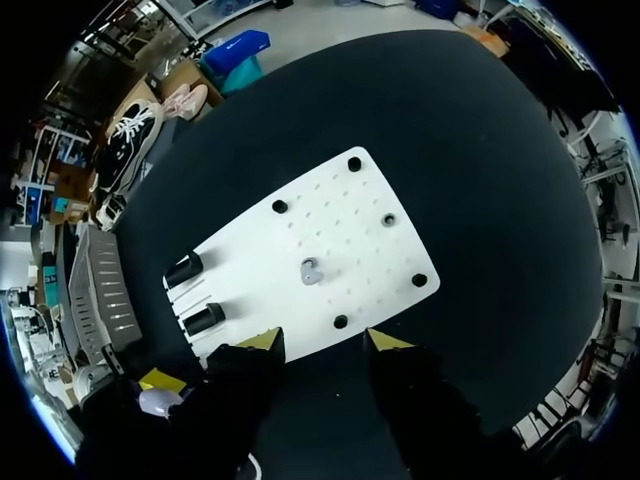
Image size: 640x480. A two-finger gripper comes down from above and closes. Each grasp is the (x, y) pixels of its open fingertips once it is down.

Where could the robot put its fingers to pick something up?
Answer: [[202, 300], [219, 334]]

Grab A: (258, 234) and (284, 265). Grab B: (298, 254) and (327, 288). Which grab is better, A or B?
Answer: B

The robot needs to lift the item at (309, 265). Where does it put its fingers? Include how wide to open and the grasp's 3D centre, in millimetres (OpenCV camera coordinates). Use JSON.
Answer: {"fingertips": [[298, 282], [329, 257]], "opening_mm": 36, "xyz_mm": [-9, 17, 186]}

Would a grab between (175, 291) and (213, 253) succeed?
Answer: Yes

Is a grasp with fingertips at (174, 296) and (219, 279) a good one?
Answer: No

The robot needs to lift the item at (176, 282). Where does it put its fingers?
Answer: [[183, 253], [197, 286]]

